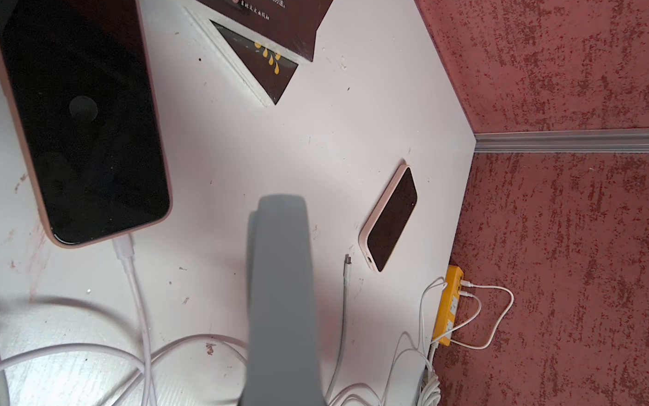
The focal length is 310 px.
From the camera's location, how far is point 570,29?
1.661 feet

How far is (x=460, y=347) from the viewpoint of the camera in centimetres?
73.0

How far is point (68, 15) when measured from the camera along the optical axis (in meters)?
0.148

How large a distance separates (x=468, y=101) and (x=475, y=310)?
0.426 metres

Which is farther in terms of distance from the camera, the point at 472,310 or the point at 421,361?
the point at 472,310

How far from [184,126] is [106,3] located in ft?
0.264

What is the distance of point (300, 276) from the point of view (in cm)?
7.0

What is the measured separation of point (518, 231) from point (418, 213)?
1.032ft

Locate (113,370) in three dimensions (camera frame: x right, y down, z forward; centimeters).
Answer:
(-14.4, 10.7, 19.4)

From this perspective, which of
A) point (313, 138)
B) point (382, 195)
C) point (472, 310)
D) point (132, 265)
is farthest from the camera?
point (472, 310)

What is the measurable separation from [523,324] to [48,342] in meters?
0.778

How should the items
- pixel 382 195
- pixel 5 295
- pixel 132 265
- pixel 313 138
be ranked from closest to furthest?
1. pixel 5 295
2. pixel 132 265
3. pixel 313 138
4. pixel 382 195

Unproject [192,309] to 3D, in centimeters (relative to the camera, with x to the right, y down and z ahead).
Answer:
(-10.6, 8.0, 23.7)

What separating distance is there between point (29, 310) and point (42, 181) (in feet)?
0.232

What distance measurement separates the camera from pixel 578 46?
52.8 cm

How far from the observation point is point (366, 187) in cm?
42.5

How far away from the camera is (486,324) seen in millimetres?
719

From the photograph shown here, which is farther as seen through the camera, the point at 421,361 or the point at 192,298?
the point at 421,361

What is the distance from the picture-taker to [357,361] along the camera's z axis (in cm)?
45.7

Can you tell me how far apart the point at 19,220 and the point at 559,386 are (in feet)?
2.679

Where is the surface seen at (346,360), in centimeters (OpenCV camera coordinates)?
(2.7, 20.1, 43.4)

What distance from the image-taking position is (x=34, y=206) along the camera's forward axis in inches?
5.97

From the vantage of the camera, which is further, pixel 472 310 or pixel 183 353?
pixel 472 310
